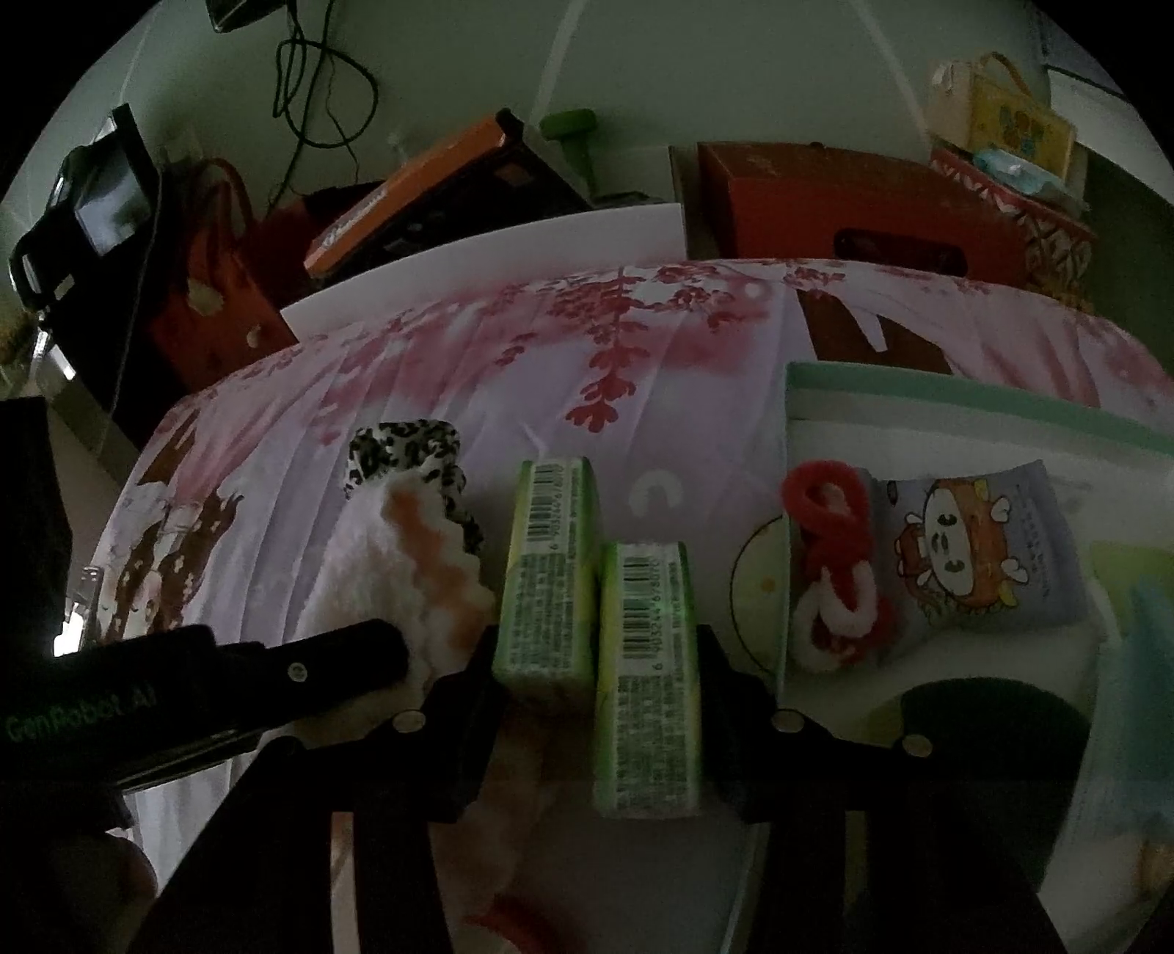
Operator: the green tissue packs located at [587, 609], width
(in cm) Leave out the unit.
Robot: 2.2
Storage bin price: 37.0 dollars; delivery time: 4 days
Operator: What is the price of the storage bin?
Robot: 37.0 dollars
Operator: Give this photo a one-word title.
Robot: Gripping
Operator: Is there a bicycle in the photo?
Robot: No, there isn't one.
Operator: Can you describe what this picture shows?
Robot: A black gripper is around two green packs with barcodes above a pink floral cloth, with a fluffy item and an open tray of small things nearby and boxes and bags in the background.
